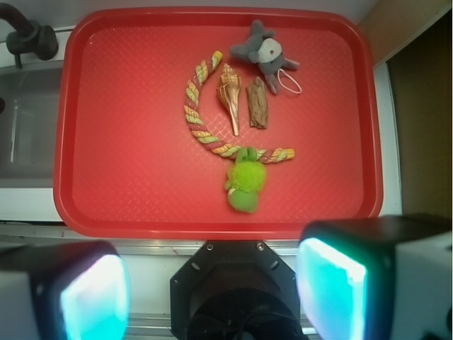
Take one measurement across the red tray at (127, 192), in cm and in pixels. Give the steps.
True span ≈ 41.2 cm
Opposite edges: (58, 123), (377, 123)
Span in pixels = 377 - 58 = 319 px
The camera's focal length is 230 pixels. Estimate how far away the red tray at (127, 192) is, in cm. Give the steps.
Distance from the camera = focal length · true span / span in pixels = 230 · 41.2 / 319 = 29.7 cm
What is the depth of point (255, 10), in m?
0.303
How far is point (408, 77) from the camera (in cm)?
28.1
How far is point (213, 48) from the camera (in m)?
0.311
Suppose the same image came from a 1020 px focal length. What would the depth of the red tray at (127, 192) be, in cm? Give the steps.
Distance from the camera = focal length · true span / span in pixels = 1020 · 41.2 / 319 = 131.7 cm
